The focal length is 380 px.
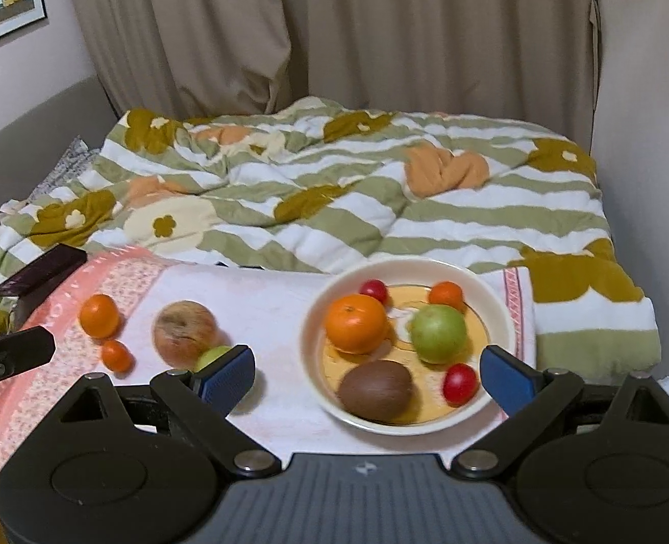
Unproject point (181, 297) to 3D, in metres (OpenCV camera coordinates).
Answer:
(-0.198, 0.034, 0.465)

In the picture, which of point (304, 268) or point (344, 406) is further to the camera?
point (304, 268)

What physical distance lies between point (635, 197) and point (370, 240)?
0.729m

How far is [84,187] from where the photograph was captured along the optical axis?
110.4 centimetres

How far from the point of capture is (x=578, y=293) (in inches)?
18.15

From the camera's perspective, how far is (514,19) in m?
0.992

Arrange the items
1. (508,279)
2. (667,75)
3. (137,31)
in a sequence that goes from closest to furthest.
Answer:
(508,279), (667,75), (137,31)

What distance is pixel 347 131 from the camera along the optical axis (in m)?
1.178

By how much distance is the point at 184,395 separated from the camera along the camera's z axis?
8.2 centimetres

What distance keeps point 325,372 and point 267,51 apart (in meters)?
1.253

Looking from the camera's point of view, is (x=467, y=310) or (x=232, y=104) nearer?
(x=467, y=310)

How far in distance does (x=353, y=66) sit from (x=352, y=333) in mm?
1298

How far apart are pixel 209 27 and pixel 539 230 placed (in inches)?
53.08

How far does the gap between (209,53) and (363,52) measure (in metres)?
0.607

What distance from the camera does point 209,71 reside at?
4.340ft

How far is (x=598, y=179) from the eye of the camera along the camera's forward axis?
102.4cm

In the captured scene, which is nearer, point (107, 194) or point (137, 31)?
point (107, 194)

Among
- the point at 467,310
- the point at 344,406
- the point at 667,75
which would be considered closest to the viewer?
the point at 344,406

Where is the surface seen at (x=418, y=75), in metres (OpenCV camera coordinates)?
(0.302, -0.730, 1.262)

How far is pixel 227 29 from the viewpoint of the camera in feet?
3.867

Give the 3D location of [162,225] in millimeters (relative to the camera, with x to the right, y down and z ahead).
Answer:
(-445, -115, 904)

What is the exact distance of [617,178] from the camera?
872 mm

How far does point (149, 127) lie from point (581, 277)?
52.56 inches
